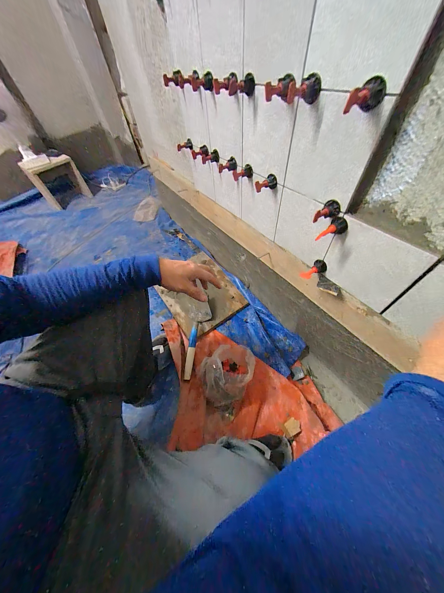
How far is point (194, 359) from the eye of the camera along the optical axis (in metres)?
0.75

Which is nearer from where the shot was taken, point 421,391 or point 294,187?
point 421,391

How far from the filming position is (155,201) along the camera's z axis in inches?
58.14

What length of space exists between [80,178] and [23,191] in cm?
45.4

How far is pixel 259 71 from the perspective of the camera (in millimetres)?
491

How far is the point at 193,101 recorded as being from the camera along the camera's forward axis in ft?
1.79

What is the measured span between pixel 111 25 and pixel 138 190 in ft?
3.42

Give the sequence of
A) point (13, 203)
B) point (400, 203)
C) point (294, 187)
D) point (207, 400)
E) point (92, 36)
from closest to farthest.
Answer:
point (400, 203) < point (294, 187) < point (207, 400) < point (92, 36) < point (13, 203)

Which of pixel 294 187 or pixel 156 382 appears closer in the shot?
pixel 294 187

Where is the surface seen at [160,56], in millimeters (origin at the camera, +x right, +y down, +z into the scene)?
(-221, -861, 697)

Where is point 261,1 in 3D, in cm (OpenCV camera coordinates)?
(5.8, -44.0, 28.9)

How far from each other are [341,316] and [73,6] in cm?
241.5

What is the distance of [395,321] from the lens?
1.221 ft

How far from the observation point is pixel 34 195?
1.56 meters

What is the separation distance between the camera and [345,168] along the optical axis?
33.3 cm

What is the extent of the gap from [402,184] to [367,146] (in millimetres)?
78

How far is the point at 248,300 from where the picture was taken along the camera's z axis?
865 millimetres

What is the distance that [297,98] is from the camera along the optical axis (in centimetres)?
30.8

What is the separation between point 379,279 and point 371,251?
0.187 ft

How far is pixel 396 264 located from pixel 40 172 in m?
2.23

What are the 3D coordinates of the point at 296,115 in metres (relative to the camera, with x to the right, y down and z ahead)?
(0.131, -0.318, 0.341)

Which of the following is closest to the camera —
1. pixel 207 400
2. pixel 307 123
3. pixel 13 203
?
pixel 307 123

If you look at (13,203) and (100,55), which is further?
(13,203)
